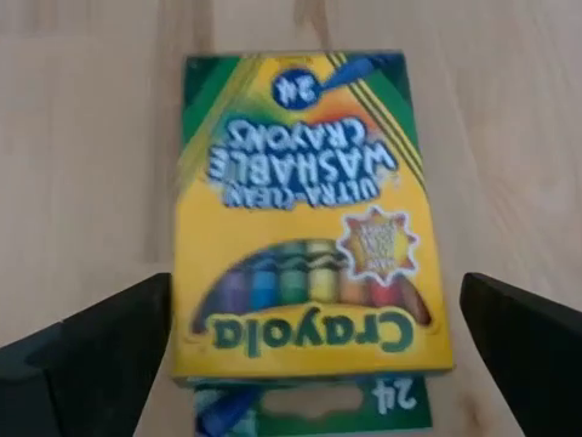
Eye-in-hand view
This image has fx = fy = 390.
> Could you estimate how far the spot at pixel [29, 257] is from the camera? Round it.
5 inches
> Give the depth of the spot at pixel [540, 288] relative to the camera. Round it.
5 inches
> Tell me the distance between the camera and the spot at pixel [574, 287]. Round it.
5 inches
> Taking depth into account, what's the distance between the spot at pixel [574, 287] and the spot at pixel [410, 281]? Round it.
3 inches
